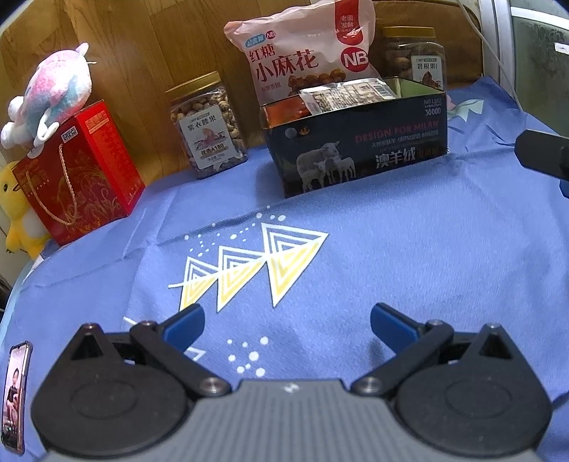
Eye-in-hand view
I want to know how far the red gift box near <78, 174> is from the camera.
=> It's 30.6 centimetres away.
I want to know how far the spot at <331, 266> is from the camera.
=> It's 20.0 centimetres away.
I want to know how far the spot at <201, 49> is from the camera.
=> It's 33.8 centimetres away.
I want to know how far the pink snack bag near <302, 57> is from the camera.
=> It's 31.7 centimetres away.
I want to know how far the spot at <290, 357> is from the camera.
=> It's 15.7 centimetres away.
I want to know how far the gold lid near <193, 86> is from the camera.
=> It's 31.1 centimetres away.
